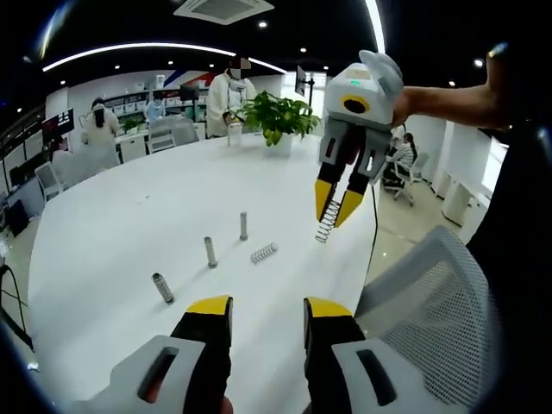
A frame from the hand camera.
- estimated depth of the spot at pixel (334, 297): 24.9 cm
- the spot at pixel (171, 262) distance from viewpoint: 27.6 cm
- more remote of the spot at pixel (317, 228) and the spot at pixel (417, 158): The spot at pixel (417, 158)
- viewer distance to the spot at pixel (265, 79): 494.9 cm
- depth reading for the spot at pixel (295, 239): 36.0 cm
